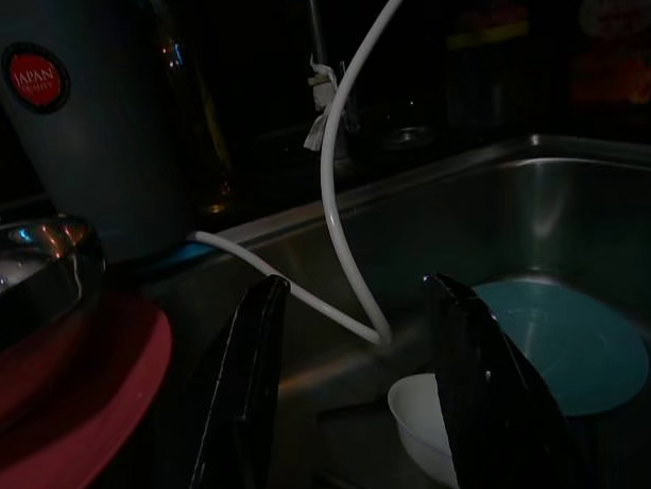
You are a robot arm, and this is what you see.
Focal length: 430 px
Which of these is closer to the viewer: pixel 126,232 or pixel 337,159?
Pixel 126,232
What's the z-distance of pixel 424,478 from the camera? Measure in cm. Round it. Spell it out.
Thirty-eight centimetres
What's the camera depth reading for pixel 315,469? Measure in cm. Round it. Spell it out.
Forty-one centimetres
